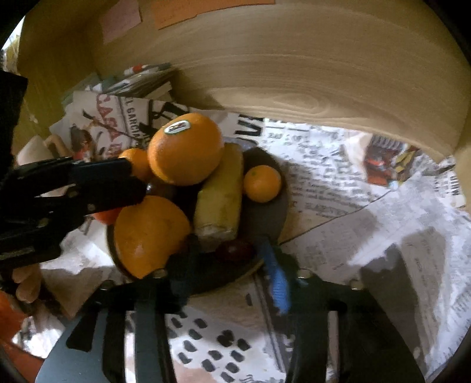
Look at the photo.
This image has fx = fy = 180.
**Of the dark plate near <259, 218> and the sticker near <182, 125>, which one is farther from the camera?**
the dark plate

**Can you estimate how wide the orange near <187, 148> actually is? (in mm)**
62 mm

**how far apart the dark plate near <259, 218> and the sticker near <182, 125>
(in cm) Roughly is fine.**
10 cm

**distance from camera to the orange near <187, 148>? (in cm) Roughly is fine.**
12 cm

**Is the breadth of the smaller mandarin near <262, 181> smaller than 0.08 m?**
yes

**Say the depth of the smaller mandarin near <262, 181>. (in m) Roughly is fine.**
0.15 m

